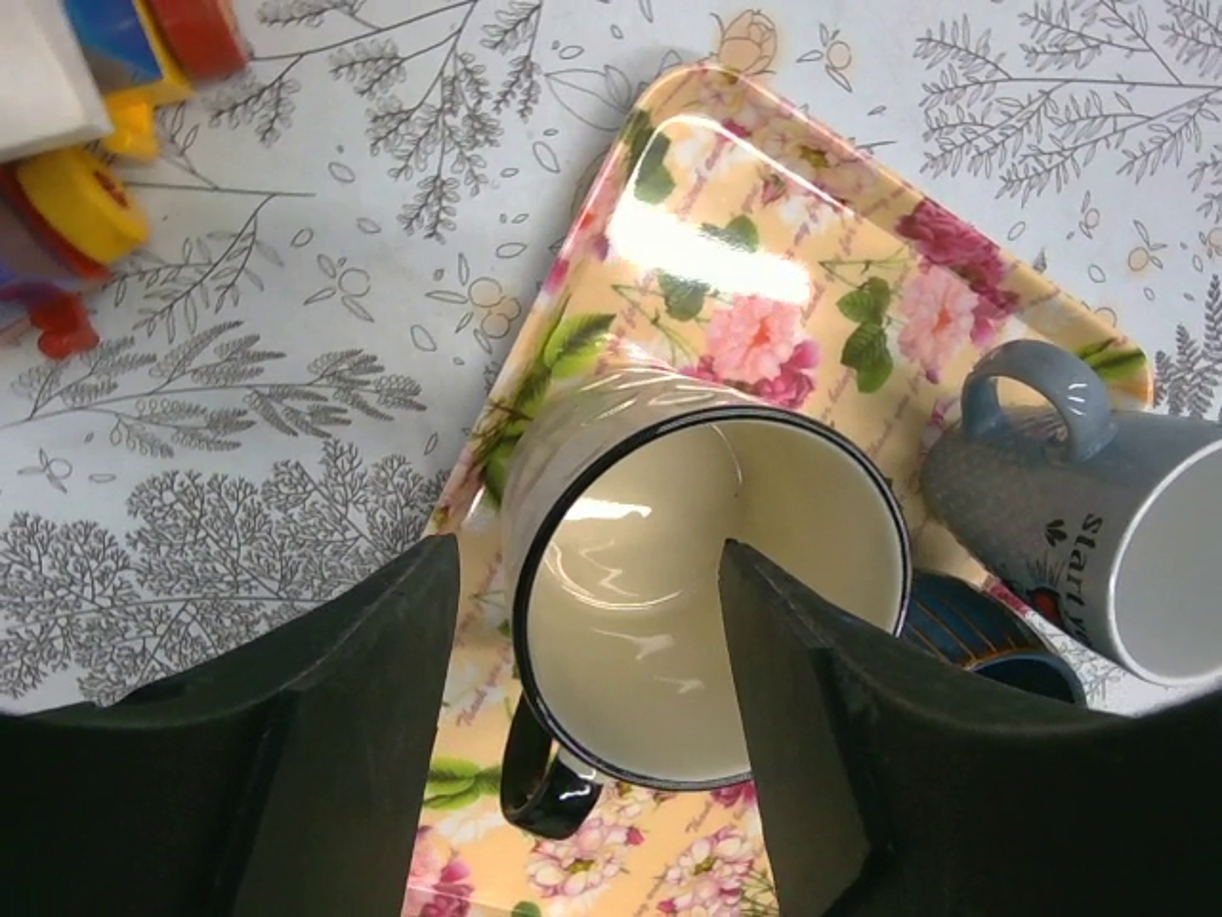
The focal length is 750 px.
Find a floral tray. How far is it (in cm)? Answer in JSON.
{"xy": [802, 268], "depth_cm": 23.4}
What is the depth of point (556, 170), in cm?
21.4
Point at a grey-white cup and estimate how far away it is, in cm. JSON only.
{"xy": [1127, 537], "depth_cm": 17.7}
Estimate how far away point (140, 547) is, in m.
0.218
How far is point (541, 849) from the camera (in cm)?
27.3
